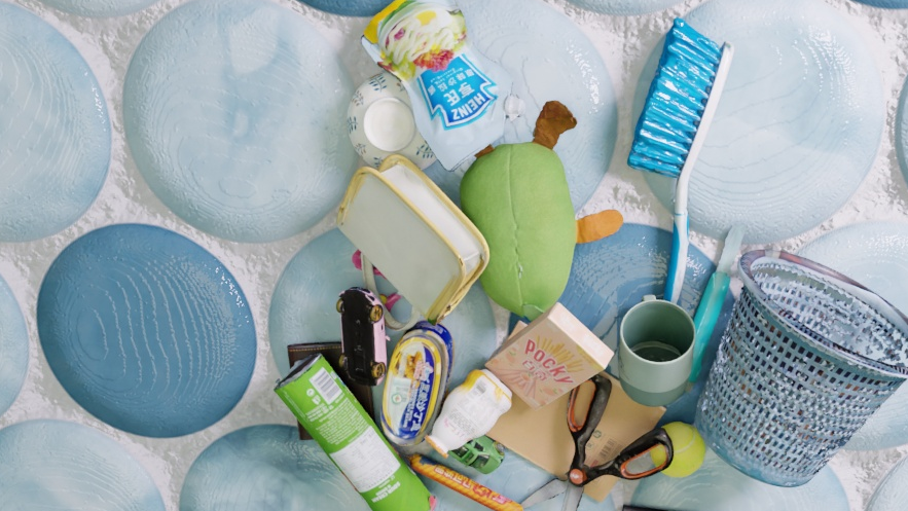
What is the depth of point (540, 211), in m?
0.990
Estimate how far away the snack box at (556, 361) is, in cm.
105.4
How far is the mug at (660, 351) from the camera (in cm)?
106.3
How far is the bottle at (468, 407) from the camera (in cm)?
109.3
